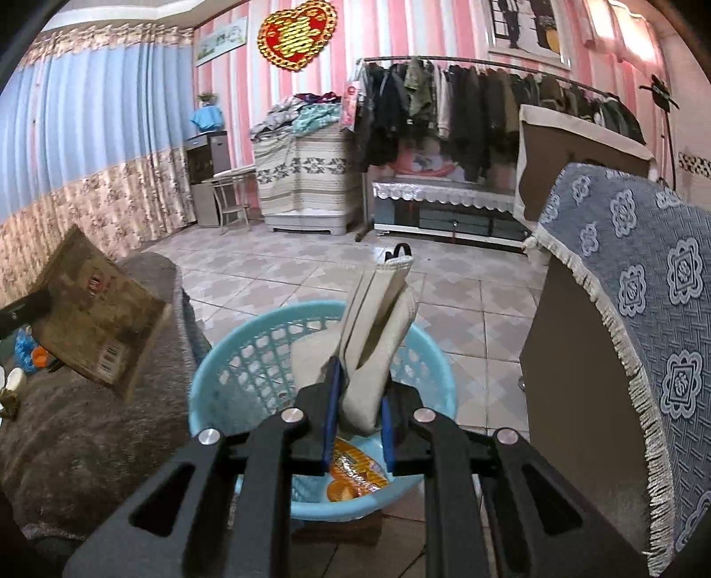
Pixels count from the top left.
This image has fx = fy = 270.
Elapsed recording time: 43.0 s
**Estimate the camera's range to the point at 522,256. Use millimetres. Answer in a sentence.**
Its depth is about 1670 millimeters.

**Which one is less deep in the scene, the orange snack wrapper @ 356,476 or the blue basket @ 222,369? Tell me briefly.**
The blue basket, it seems.

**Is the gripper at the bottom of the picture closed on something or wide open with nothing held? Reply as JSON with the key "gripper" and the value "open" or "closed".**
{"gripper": "closed"}

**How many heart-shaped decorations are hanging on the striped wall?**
Just one

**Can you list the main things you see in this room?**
I can see a light blue basket, a beige cloth item, an orange wrapper, a rack of clothes, long curtains, a heart-shaped wall decoration and a patterned cover with fringe.

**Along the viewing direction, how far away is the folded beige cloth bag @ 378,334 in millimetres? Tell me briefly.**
112 millimeters.

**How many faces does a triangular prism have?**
Five faces

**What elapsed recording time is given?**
43.0 s

